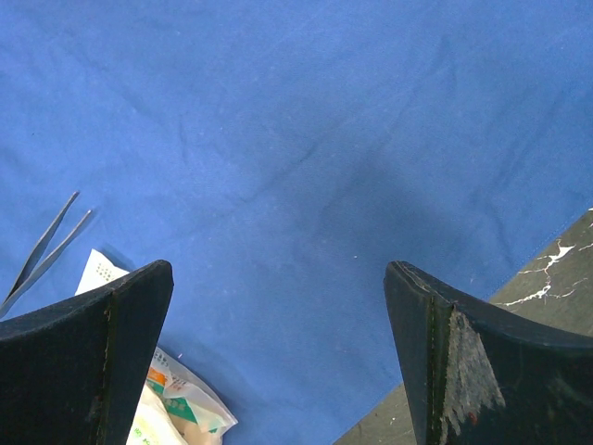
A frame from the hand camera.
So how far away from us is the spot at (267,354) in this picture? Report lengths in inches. 9.9 in
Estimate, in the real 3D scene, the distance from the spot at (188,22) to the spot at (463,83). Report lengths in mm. 186 mm
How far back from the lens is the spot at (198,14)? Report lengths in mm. 248 mm
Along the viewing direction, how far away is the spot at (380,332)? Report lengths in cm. 23.4 cm
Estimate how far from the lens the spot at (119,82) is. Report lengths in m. 0.265 m
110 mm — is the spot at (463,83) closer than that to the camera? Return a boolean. false
